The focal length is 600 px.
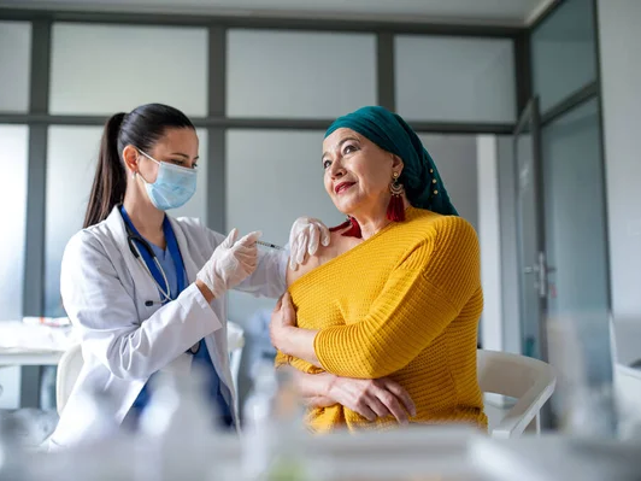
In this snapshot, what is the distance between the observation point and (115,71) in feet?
13.4

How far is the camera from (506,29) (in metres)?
4.41

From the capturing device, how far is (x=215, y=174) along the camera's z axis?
13.4ft

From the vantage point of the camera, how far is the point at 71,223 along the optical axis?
13.1ft

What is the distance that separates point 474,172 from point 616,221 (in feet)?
7.07

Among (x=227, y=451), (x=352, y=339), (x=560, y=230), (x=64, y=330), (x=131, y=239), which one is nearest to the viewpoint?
(x=227, y=451)

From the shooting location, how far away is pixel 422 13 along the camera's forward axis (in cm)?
429

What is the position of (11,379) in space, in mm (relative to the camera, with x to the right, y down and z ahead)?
(-1971, 884, 3824)

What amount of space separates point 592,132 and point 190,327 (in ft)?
9.84

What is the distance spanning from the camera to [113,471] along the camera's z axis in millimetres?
476

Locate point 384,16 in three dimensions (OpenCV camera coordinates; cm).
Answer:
(46, -160, 429)

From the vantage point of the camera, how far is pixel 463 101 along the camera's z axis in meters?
4.32

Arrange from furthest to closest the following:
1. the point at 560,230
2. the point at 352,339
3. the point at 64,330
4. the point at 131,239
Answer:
the point at 560,230 > the point at 64,330 > the point at 131,239 > the point at 352,339

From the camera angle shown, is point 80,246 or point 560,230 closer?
point 80,246

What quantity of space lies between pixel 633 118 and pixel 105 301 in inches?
114

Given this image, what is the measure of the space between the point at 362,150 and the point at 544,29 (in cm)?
336

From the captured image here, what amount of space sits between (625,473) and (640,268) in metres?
2.97

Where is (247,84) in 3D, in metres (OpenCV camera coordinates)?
(-0.50, -1.07, 4.16)

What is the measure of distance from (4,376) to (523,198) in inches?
140

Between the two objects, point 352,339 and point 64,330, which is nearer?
point 352,339

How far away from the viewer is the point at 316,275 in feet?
4.74

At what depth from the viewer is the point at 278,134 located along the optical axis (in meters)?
4.17

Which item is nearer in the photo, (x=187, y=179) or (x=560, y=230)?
(x=187, y=179)
